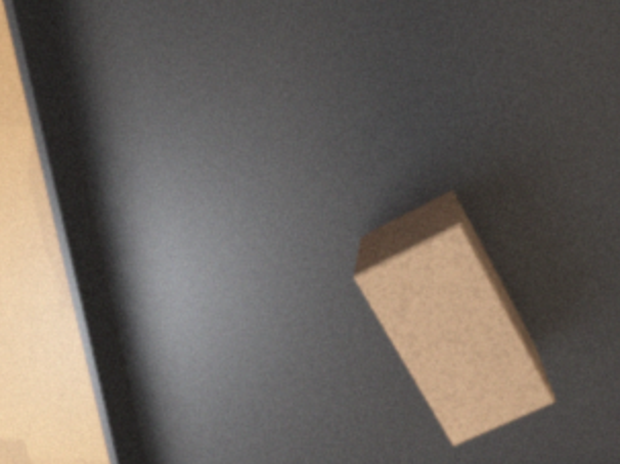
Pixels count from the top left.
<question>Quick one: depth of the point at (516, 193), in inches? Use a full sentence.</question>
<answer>Seen from the camera, the point at (516, 193) lies at a depth of 9.0 inches.</answer>
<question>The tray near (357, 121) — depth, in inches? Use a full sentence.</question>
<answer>Looking through the camera, the tray near (357, 121) is about 8.9 inches away.</answer>
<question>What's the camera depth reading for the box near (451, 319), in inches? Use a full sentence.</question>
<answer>Relative to the camera, the box near (451, 319) sits at a depth of 8.0 inches.</answer>
